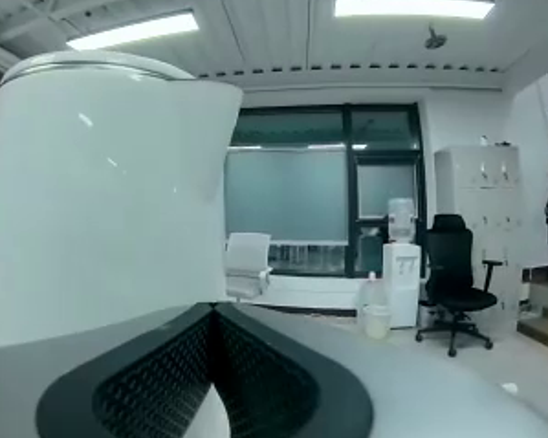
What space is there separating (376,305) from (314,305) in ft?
2.32

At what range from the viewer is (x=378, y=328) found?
2.60 m

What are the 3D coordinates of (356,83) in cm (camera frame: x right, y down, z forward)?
(104.4, -159.6, 309.6)

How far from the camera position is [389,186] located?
353.2 cm

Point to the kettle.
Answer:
(105, 206)

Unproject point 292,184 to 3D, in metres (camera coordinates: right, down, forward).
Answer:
(0.241, -0.443, 3.575)

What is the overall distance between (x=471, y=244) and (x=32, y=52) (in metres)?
5.00

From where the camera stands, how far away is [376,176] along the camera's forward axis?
3539 mm

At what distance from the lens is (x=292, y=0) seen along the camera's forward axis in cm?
188.7

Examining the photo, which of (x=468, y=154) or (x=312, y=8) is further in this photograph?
(x=468, y=154)

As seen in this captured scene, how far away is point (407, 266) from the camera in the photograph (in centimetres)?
277.7

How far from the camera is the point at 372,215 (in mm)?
3549

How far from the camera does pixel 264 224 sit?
3590mm

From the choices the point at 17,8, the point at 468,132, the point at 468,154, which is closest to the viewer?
the point at 17,8

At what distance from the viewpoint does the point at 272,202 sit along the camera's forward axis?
11.756ft

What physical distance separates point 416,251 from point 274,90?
7.920ft

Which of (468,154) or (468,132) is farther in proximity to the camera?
(468,132)

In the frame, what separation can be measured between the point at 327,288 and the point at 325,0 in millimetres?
2943
